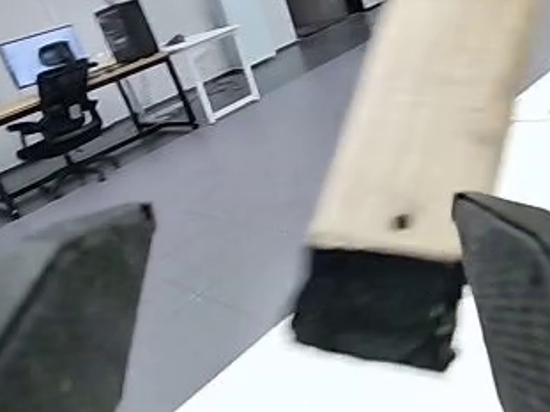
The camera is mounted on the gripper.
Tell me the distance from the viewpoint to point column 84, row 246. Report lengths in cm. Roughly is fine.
Close to 7 cm.
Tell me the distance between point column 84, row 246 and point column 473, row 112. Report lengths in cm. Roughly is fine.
Roughly 11 cm in a straight line.
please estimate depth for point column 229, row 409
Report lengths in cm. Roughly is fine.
Approximately 44 cm.
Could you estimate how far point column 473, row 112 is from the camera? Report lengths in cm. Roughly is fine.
Roughly 15 cm.
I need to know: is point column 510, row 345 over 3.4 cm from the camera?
yes
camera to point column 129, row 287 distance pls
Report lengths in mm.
It's roughly 88 mm from the lens.
